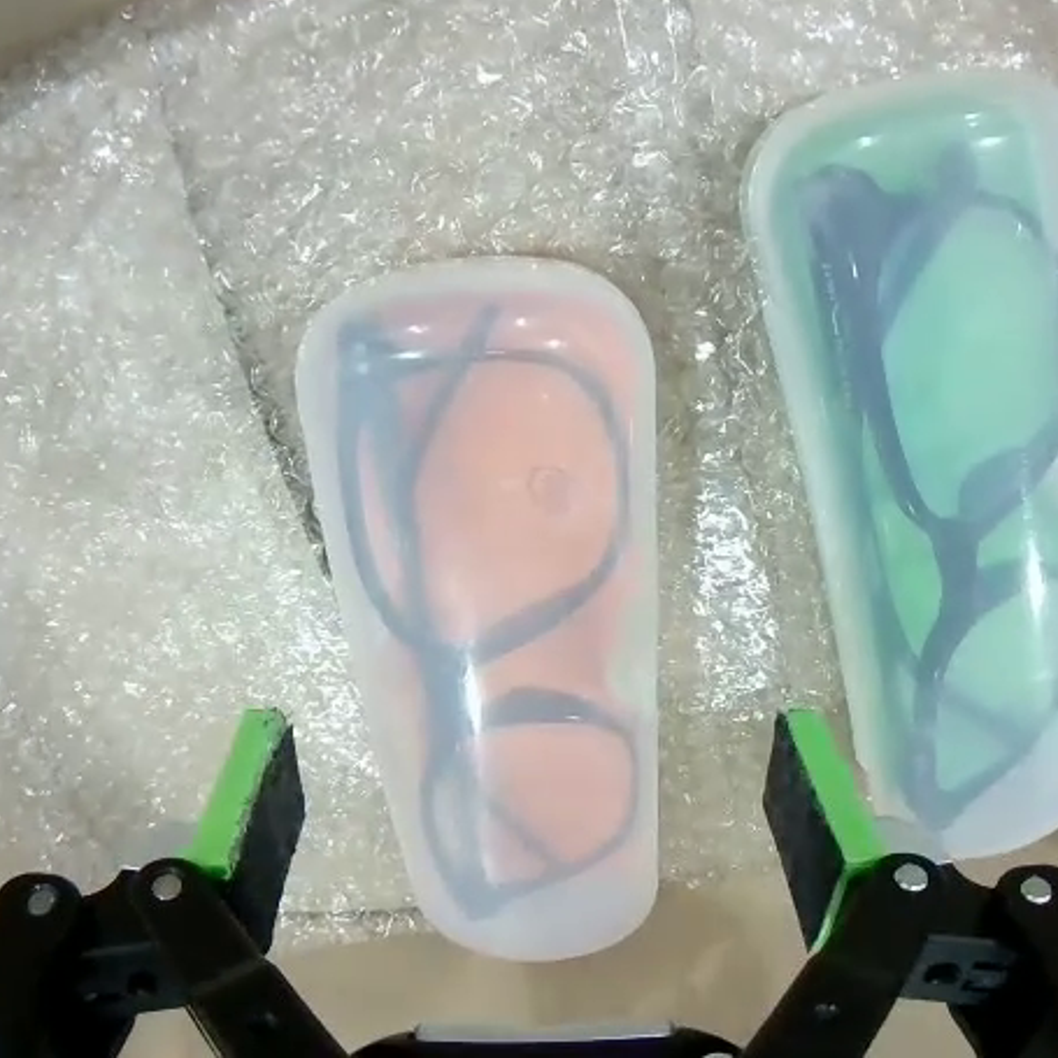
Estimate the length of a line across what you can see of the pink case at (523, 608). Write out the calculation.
True size ~ 6.6 cm
Endpoints: (343, 613), (657, 605)
Apparent size = sqrt((657 - 343)**2 + (613 - 605)**2) = 314 px
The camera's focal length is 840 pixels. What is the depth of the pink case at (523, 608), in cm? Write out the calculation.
Depth = focal length * true size / apparent size = 840 * 6.6 / 314 = 17.7 cm
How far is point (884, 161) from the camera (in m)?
0.120
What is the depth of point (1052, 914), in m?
0.084
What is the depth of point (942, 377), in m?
0.133
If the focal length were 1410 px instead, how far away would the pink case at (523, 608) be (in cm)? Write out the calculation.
Depth = focal length * true size / apparent size = 1410 * 6.6 / 314 = 29.6 cm
